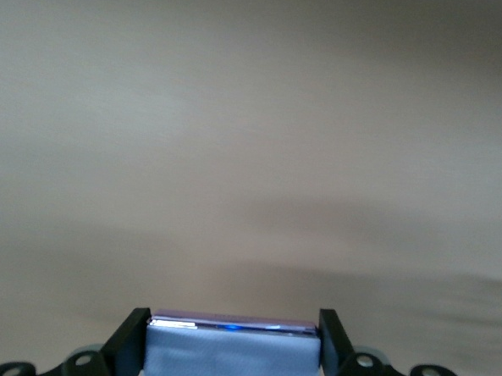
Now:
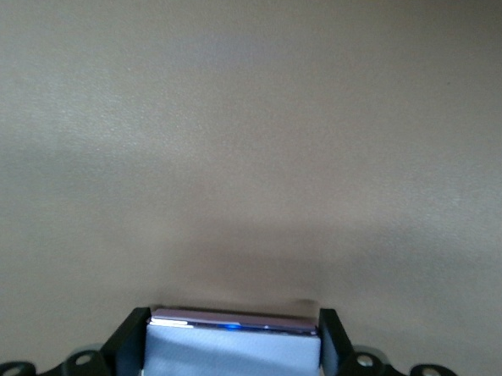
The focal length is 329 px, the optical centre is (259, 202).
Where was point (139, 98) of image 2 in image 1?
[383, 133]
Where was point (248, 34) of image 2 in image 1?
[436, 97]
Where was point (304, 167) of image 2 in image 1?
[463, 160]
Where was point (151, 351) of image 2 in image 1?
moved
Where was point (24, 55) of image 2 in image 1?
[325, 116]
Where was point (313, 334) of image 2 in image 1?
on the gripper
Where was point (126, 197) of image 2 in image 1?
[377, 181]
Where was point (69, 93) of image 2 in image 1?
[348, 133]
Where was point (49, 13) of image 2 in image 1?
[338, 94]
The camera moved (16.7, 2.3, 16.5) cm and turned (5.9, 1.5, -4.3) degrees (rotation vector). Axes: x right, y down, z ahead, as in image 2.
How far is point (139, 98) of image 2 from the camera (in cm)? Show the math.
Match in image 1: (383, 133)
Lens distortion: small
With the camera's turn undone = (383, 133) rotated by (-5.9, -1.5, 4.3) degrees = (375, 177)
Disparity in x = 375 - 139 = 236 px
Pixels from centre = 375 - 259 = 116 px
Depth = (focal length * move right - pixels from centre * move ahead) / disparity = (329 * 16.7 - 116 * 16.5) / 236 = (5494.3 - 1914) / 236 = 3580.3 / 236 = 15.2 cm
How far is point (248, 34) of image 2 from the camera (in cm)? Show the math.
Match in image 1: (436, 97)
Lens distortion: small
With the camera's turn undone = (436, 97) rotated by (-5.9, -1.5, 4.3) degrees = (427, 147)
Disparity in x = 427 - 248 = 179 px
Pixels from centre = 427 - 259 = 168 px
Depth = (focal length * move right - pixels from centre * move ahead) / disparity = (329 * 16.7 - 168 * 16.5) / 179 = (5494.3 - 2772) / 179 = 2722.3 / 179 = 15.2 cm
